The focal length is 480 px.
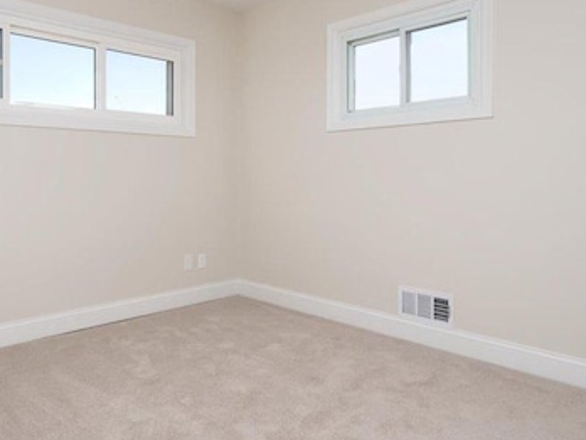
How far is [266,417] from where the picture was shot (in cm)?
225

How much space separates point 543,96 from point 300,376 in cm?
203

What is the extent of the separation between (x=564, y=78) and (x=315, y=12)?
1884mm

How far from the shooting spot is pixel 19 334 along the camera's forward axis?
9.95ft

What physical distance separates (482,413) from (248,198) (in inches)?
104

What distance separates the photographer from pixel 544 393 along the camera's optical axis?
105 inches

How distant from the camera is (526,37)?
283cm

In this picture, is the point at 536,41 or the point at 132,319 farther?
the point at 132,319

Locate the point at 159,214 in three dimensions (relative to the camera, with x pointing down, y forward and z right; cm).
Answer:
(-5, 386, -111)

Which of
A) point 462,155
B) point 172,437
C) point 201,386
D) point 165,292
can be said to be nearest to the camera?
point 172,437

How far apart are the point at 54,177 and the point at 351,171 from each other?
2149mm

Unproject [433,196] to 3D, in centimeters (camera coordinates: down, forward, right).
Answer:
(-16, 326, 89)

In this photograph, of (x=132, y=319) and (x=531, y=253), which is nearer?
(x=531, y=253)

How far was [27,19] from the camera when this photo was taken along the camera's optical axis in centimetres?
298

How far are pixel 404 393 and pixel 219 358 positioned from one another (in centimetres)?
106

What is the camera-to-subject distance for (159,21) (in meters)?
3.73

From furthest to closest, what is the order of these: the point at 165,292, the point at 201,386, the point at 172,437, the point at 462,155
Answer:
the point at 165,292 → the point at 462,155 → the point at 201,386 → the point at 172,437

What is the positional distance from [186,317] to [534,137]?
2641mm

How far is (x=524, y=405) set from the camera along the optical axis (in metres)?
2.51

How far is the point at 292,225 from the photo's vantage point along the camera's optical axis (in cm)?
411

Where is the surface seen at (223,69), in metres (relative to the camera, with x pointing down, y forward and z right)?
(-1.38, 4.29, -0.65)

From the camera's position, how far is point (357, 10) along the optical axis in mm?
3532
